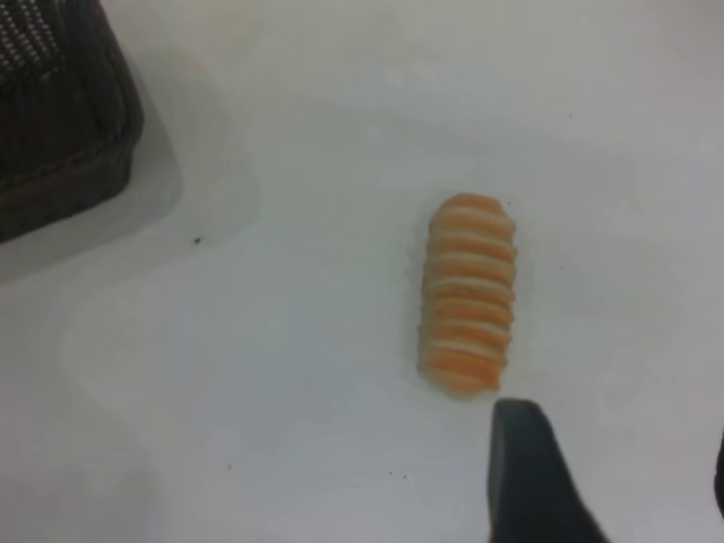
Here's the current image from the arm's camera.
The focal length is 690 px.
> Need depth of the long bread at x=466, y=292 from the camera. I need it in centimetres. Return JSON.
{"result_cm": 46.7}
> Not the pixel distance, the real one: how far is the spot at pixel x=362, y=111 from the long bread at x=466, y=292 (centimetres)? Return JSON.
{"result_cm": 20.2}
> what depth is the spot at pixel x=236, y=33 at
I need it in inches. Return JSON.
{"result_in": 24.5}
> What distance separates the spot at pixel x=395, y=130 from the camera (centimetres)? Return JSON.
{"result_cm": 57.3}
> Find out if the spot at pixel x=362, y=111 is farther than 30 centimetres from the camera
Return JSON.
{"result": true}
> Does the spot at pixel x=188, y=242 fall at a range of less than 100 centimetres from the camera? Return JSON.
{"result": true}
